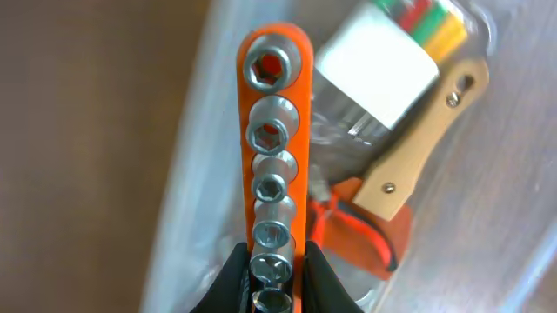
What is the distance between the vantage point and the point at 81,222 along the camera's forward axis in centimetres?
29.0

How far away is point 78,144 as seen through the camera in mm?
271

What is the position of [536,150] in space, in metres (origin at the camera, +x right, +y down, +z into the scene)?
(0.200, -0.005, 0.217)

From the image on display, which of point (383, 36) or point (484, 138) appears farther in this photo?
point (484, 138)

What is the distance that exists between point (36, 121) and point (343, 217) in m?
0.303

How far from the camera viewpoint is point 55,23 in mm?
249

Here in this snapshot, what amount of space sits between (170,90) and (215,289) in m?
0.220

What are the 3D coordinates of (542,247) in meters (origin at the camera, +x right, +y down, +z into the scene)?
(0.218, 0.075, 0.232)

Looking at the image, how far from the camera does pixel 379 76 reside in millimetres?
192

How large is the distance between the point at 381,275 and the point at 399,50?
18.8 centimetres

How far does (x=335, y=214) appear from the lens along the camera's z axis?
228 mm

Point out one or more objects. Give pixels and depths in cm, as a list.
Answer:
- orange socket rail [273, 130]: 7.2 cm

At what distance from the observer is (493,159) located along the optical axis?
223 millimetres

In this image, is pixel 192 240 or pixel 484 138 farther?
pixel 192 240

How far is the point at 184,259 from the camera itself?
283mm

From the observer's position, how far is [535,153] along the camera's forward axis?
218 millimetres

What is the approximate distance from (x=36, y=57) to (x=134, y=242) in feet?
0.644

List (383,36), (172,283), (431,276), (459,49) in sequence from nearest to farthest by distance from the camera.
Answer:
(383,36) → (459,49) → (431,276) → (172,283)
